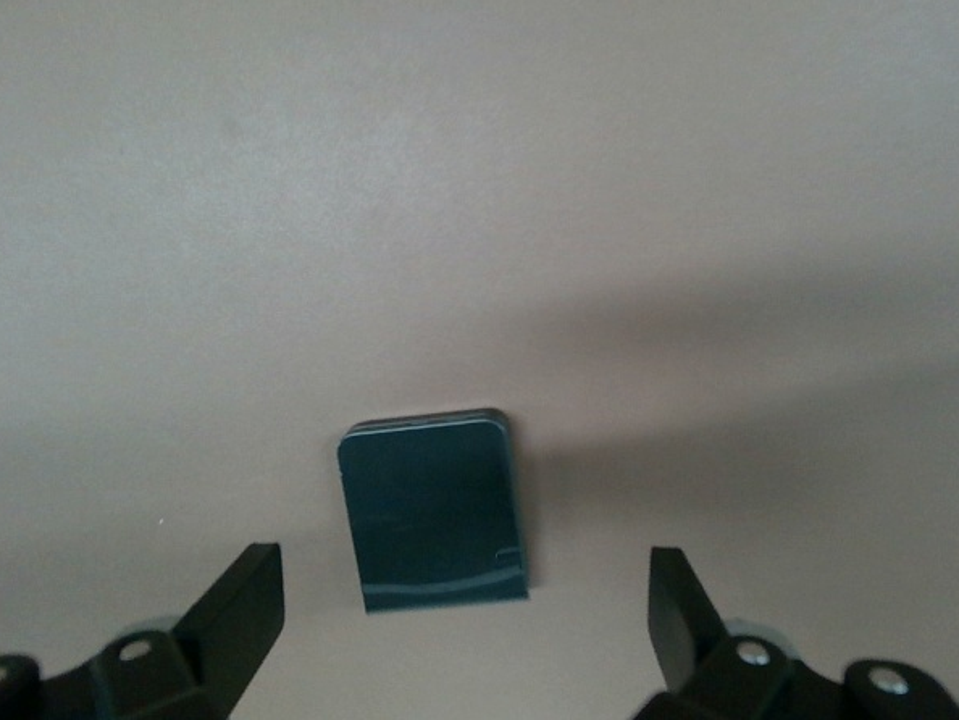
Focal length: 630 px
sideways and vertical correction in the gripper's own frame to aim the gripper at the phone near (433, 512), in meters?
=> 0.021 meters to the left, 0.025 meters down
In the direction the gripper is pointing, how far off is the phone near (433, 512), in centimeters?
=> 9.4 centimeters
